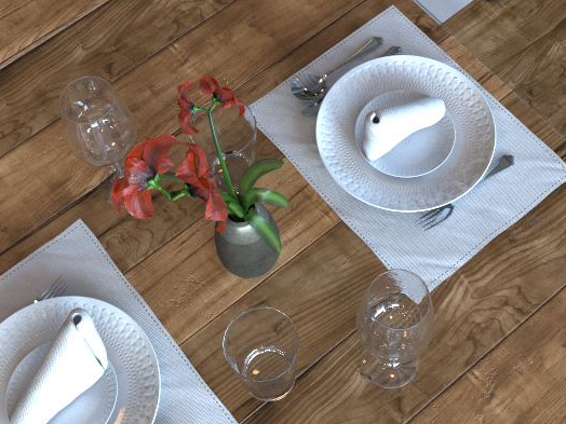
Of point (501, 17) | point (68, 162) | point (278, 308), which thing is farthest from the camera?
point (501, 17)

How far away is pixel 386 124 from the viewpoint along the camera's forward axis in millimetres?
1117

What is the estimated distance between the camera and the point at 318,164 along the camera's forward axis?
48.9 inches

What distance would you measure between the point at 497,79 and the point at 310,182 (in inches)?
11.6

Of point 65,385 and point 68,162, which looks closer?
point 65,385

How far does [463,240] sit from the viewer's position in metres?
1.19

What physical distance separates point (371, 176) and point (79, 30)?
18.6 inches

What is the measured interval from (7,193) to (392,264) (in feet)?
1.66

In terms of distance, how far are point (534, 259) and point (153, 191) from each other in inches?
19.1

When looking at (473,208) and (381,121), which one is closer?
(381,121)

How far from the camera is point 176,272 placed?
1.19m

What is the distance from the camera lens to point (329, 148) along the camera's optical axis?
1241mm

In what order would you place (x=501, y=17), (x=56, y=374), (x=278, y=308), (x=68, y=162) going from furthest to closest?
(x=501, y=17)
(x=68, y=162)
(x=278, y=308)
(x=56, y=374)

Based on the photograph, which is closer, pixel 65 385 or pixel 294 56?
pixel 65 385

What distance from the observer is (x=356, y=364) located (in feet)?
3.72

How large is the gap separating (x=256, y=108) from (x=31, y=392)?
1.52 feet

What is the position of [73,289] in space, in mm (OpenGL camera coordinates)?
(-257, -95, -1192)

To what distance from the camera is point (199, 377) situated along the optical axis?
3.73ft

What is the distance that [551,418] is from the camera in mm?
1095

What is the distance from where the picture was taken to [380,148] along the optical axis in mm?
1179

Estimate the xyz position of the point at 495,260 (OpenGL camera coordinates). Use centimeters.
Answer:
(26, -6, -118)

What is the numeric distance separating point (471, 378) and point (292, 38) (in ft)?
1.72

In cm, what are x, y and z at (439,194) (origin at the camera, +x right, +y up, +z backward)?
(20, 2, -121)
